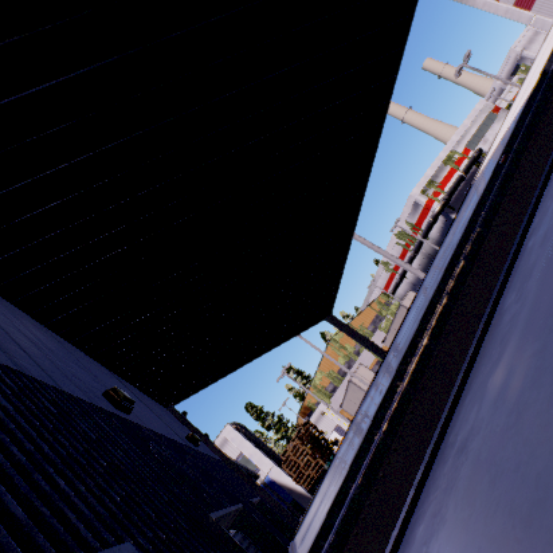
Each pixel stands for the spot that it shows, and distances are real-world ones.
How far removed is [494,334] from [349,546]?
2662mm

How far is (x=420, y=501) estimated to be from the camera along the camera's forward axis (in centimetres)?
160

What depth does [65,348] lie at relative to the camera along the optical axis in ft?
21.1

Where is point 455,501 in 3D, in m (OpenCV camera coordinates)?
(0.49, 0.62, 1.29)

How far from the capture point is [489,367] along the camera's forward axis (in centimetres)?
161

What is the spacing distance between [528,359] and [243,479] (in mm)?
13358

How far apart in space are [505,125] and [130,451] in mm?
8056

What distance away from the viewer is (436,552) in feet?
4.06

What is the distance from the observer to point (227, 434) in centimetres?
3722

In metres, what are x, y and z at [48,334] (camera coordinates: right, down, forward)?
(-3.42, 0.85, 6.31)

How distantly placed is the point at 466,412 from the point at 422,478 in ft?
0.96

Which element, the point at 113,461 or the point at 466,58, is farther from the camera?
the point at 466,58

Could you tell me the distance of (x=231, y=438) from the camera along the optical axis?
37.1 m

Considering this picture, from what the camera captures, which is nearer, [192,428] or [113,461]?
[113,461]

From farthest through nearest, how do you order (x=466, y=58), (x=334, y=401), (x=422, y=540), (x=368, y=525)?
(x=334, y=401) > (x=466, y=58) > (x=368, y=525) > (x=422, y=540)

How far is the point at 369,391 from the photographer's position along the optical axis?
254 inches

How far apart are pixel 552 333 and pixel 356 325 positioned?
71588mm

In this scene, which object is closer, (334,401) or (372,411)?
(372,411)

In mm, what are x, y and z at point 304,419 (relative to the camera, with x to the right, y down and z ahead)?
(3696, 20274, 64099)

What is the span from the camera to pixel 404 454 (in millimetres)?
3882

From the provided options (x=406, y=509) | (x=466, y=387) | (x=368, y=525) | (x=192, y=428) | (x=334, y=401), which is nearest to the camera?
(x=406, y=509)

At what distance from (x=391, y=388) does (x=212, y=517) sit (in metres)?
1.90

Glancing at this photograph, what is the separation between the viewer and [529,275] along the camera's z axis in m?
1.70
